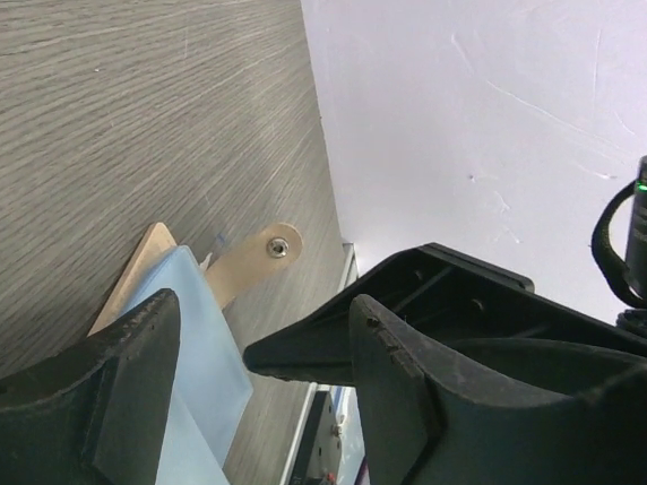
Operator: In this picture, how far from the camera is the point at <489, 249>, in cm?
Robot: Depth: 52.8 centimetres.
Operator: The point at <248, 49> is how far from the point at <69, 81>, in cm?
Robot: Estimated: 16.3 centimetres.
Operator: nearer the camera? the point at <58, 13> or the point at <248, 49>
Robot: The point at <58, 13> is nearer.
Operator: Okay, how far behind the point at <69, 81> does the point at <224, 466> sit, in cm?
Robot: Just about 8.4 centimetres.
